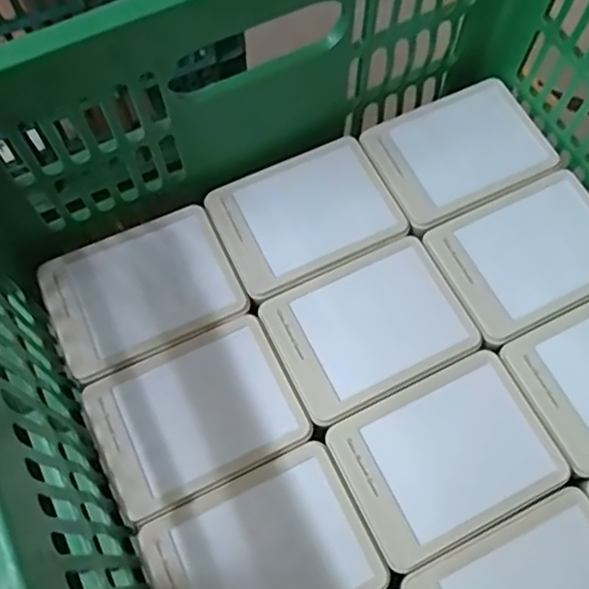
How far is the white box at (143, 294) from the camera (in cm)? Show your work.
Endpoints: (53, 328), (223, 252)
Actual size: about 14.1 cm
Size in pixels = sqrt((223 - 53)^2 + (328 - 252)^2) = 186 px
Focal length: about 620 px
Distance from the camera = focal length * actual size / size in pixels = 620 * 14.1 / 186 = 47.0 cm
